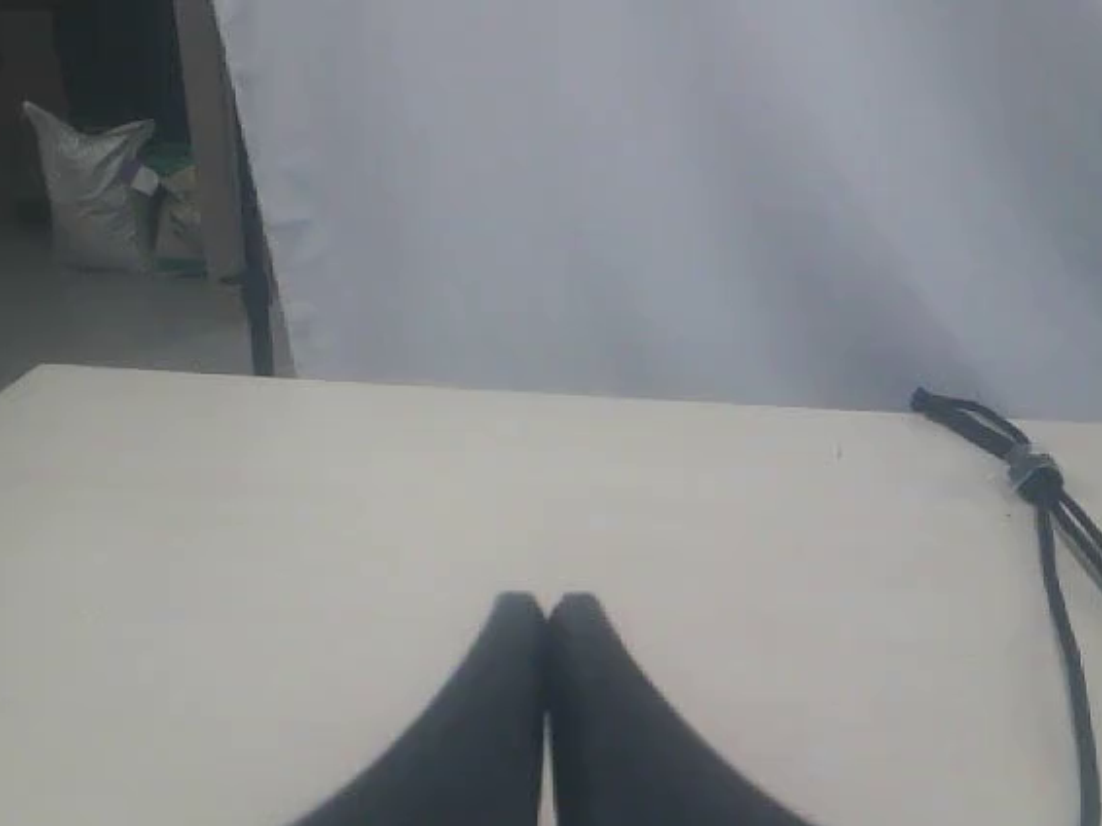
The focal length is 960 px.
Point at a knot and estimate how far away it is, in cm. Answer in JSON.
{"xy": [1036, 478], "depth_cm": 57.9}
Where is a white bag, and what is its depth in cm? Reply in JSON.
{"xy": [98, 209], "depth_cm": 202.2}
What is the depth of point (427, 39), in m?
0.713
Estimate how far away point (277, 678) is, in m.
0.410
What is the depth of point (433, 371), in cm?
81.0
